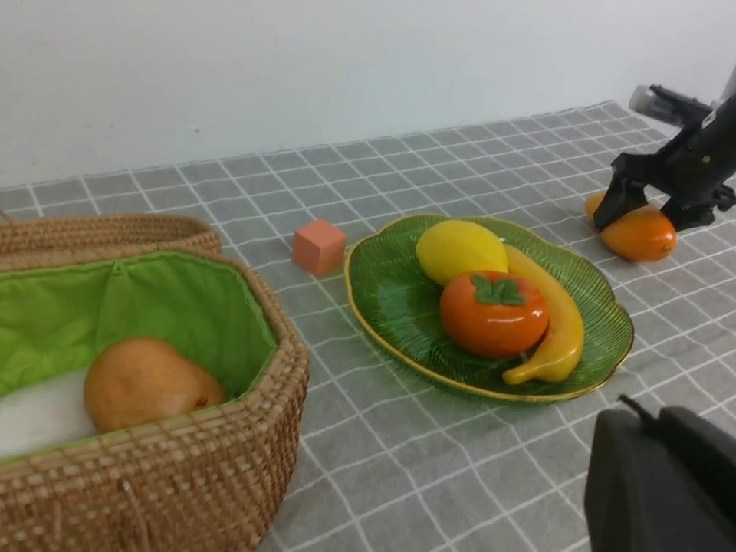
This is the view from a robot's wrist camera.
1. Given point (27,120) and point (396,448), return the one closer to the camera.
point (396,448)
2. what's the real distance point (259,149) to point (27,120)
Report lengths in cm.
26.7cm
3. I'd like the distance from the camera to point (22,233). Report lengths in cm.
58.3cm
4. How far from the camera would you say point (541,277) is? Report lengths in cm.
62.9cm
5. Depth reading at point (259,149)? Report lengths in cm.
87.3cm
